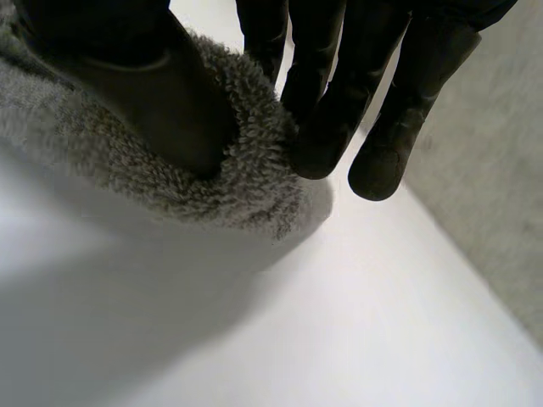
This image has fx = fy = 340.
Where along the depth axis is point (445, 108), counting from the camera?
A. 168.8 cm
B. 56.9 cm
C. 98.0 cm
B

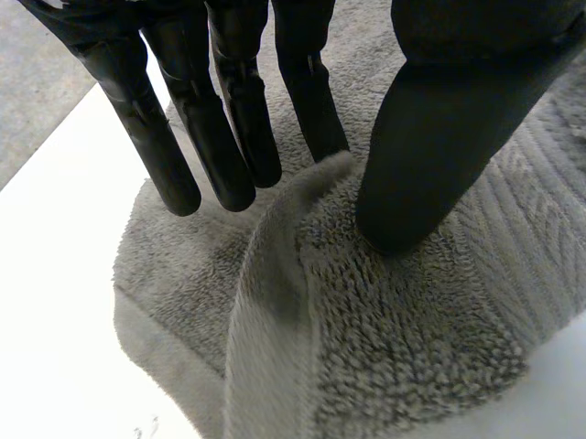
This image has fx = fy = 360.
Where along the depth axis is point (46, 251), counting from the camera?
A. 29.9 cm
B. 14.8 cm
A

